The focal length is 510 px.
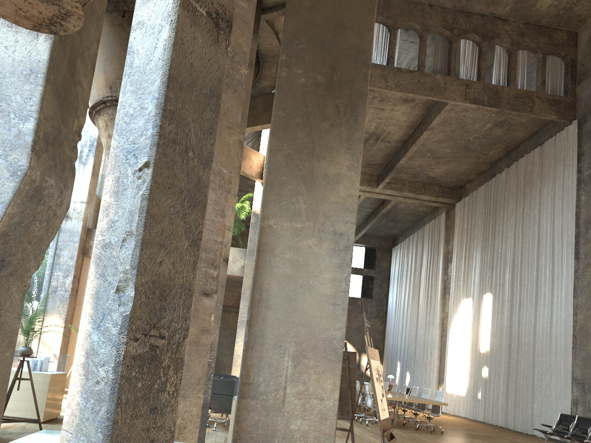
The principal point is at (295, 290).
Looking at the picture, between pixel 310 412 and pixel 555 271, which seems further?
pixel 555 271

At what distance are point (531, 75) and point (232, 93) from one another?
49.9ft

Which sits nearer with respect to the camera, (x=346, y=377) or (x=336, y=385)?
(x=336, y=385)

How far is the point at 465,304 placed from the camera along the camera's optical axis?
1922 cm

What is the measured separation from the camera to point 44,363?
1344 inches

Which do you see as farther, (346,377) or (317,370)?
(346,377)

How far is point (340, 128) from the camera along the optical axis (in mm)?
5937

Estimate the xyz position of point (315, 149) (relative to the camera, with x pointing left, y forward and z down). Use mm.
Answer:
(-237, 5865, -1624)

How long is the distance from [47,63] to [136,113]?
13.9 ft

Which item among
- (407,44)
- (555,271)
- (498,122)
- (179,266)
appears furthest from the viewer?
(407,44)

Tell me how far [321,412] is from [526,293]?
1184cm

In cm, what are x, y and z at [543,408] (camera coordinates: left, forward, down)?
(-668, 1364, 319)

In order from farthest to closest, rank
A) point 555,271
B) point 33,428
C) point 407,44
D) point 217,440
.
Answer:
point 407,44, point 555,271, point 217,440, point 33,428

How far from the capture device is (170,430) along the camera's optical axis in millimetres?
2016

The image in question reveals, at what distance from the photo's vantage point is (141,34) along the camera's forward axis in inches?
85.4

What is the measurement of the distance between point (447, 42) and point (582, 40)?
3.78 meters

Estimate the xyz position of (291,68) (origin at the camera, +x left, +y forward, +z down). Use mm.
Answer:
(51, 5965, -2602)

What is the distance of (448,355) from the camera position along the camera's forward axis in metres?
20.1

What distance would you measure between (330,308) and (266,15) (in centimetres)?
480

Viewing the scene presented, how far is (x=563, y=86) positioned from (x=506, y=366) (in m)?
8.40

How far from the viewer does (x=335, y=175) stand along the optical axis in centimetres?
585

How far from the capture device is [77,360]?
200 cm

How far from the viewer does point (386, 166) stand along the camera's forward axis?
19.9 m
